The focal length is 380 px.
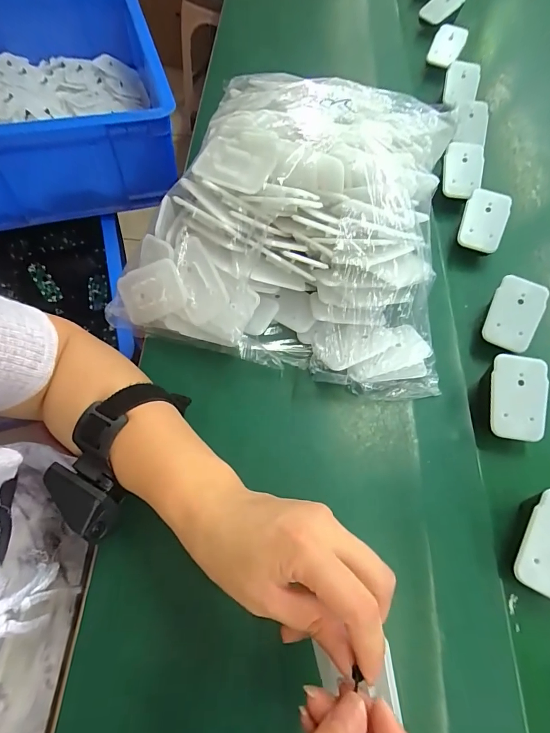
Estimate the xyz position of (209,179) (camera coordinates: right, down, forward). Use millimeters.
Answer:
(-54, -156, 321)

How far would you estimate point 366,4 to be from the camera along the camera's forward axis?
2.063 feet

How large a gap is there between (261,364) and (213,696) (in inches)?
9.37

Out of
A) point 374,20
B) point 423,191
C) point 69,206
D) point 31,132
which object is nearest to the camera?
point 423,191

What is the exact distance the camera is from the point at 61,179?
49.6cm

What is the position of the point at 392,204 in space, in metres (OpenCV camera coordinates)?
(0.096, -0.133, 0.312)

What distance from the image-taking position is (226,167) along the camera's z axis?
318 millimetres

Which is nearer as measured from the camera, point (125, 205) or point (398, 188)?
point (398, 188)

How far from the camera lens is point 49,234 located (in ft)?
1.968

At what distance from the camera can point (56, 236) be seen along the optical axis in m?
0.609

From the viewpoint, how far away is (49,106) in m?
0.554

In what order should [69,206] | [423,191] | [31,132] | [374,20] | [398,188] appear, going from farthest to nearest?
[374,20]
[69,206]
[31,132]
[423,191]
[398,188]

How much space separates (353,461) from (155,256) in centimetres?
24.4

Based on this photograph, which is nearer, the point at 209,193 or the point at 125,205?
the point at 209,193

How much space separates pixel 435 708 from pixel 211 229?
38.7cm

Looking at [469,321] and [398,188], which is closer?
[398,188]

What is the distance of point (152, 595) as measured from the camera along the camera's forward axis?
275mm

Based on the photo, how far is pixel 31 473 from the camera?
1.240 feet

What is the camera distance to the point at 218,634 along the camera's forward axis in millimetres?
268

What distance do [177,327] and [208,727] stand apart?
28.3 cm

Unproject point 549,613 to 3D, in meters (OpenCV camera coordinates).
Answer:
(0.460, 0.414, 0.641)

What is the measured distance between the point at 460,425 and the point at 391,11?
0.716m

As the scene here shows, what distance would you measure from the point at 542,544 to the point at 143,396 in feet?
0.991
